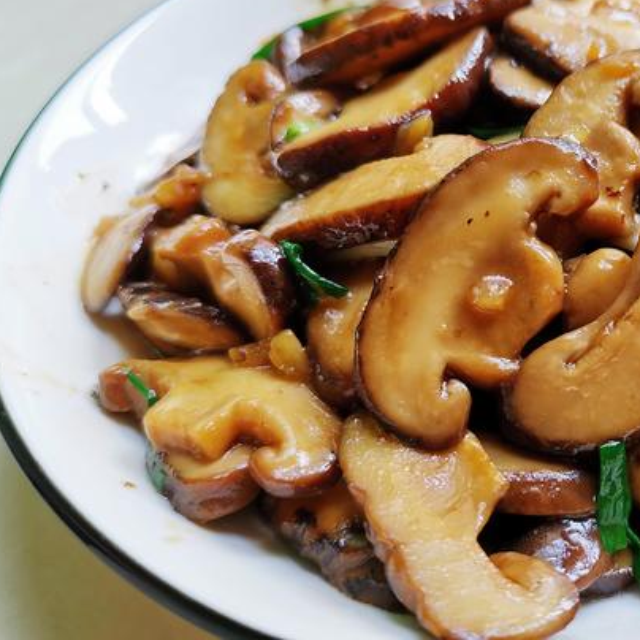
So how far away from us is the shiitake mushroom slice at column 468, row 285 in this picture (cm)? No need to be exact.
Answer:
24 centimeters.
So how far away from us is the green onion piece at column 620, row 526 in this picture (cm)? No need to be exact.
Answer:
24 centimeters.
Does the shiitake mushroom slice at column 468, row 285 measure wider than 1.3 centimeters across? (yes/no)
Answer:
Yes.
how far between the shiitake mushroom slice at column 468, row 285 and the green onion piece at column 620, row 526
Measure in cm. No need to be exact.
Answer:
4 centimeters.
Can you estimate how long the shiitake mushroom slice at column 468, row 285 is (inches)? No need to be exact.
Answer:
2 inches.
